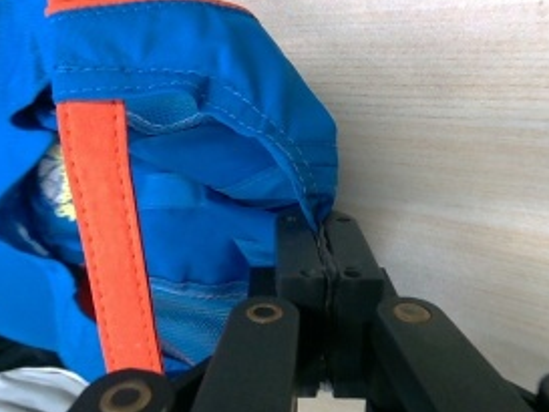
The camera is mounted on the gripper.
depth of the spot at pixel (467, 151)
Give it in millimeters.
approximately 138 millimeters

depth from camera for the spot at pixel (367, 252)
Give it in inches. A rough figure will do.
approximately 4 inches

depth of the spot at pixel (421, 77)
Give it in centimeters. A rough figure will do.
approximately 14 centimeters

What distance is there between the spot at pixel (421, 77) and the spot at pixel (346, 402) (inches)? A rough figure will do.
approximately 5 inches

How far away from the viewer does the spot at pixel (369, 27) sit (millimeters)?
approximately 144 millimeters

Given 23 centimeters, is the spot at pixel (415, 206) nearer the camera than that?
yes

